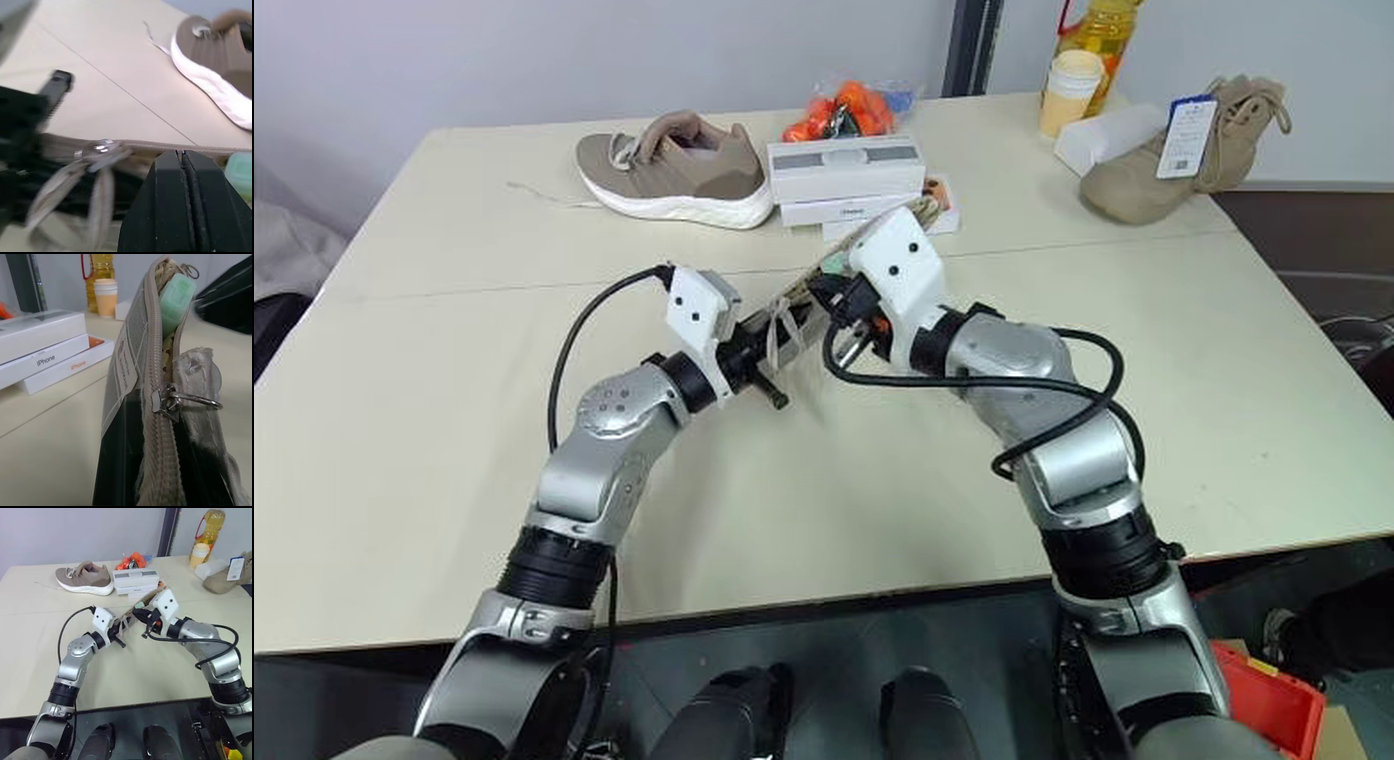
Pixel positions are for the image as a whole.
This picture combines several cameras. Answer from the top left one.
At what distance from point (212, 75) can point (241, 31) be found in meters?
0.070

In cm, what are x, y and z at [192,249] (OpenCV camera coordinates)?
(1.3, 2.5, 5.7)

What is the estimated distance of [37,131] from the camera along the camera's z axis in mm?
136

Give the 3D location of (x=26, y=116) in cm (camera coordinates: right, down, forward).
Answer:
(-4.4, -0.4, 13.5)

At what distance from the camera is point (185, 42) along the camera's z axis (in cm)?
46.9

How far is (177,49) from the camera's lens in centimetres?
48.1

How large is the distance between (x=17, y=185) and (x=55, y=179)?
0.079 feet

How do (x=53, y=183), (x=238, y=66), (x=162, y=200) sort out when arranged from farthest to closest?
(x=238, y=66), (x=53, y=183), (x=162, y=200)

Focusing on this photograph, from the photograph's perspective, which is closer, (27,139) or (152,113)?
(27,139)

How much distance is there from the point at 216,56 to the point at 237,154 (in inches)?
12.91

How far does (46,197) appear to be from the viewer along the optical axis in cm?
11.9

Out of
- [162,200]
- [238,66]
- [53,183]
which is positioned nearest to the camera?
[162,200]

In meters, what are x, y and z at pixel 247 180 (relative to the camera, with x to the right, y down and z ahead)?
(0.044, 0.020, 0.103)

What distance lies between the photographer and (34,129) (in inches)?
5.25

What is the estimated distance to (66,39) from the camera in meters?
0.511

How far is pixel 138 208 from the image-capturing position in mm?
66

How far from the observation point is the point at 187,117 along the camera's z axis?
38.6cm

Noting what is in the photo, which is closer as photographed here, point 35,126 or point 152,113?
point 35,126

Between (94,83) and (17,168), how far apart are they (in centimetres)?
29.8

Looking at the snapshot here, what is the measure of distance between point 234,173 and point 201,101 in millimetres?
330

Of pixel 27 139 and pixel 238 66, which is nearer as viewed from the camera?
pixel 27 139

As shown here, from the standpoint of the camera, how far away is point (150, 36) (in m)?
0.574
